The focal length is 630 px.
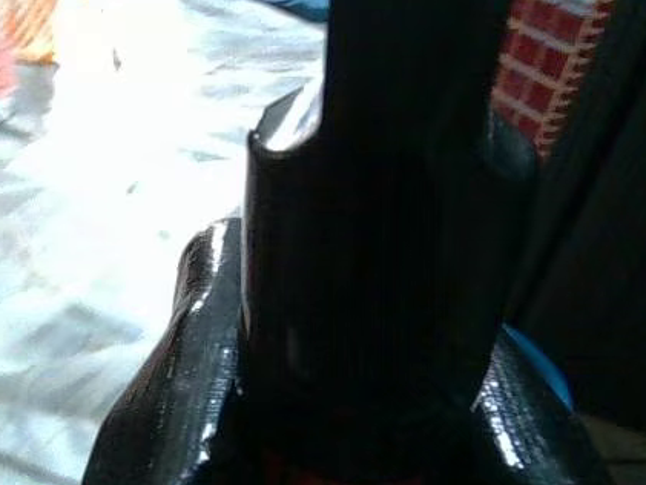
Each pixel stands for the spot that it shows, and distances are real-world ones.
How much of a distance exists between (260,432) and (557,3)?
36.59 inches

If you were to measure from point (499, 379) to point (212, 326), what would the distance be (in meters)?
0.030

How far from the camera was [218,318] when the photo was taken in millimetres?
68

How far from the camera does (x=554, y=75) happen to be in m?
0.887

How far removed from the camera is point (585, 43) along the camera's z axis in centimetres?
85.0

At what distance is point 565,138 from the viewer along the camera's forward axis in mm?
922

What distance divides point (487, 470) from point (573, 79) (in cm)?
91.1

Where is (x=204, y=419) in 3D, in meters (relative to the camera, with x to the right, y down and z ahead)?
(-0.011, 0.017, 0.058)

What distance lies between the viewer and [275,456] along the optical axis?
0.203 ft

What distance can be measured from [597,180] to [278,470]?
1014mm

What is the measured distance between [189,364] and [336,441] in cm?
1.6

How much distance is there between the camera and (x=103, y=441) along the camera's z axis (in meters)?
0.059

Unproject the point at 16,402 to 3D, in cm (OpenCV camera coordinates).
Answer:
(-51.6, 26.9, 101.1)

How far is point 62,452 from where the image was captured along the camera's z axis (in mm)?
956

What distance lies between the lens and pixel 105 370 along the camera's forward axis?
1.101 metres

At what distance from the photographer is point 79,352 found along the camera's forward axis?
1121mm

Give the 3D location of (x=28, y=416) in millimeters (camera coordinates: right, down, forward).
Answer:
(-486, 288, 994)
